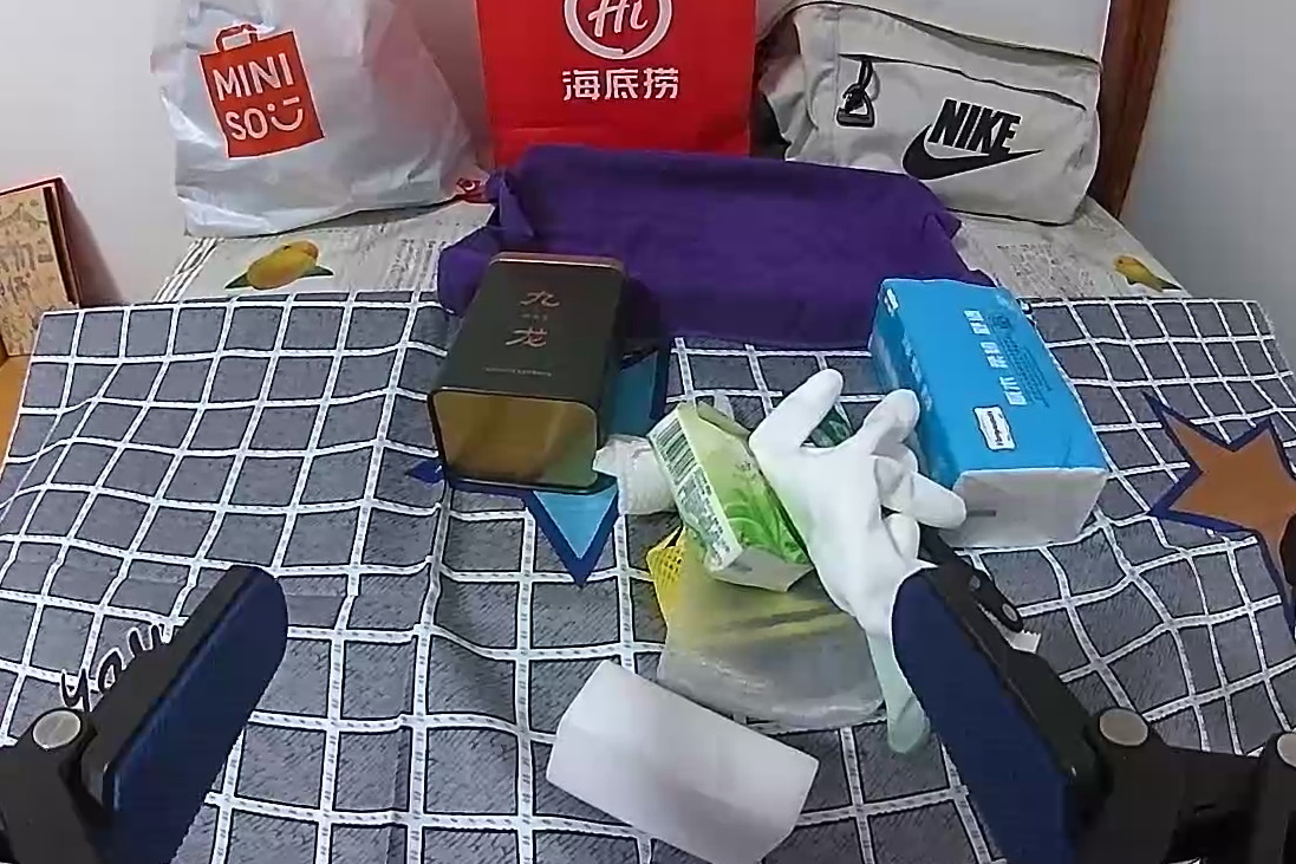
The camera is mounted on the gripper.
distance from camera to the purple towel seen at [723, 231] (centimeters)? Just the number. 54.7
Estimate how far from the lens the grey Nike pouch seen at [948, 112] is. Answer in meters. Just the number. 0.549
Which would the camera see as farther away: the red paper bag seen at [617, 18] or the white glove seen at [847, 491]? red paper bag
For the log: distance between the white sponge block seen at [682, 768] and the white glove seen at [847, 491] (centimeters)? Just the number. 11.4
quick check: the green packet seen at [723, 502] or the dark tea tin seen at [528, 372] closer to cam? green packet
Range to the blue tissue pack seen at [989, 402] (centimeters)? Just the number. 31.0
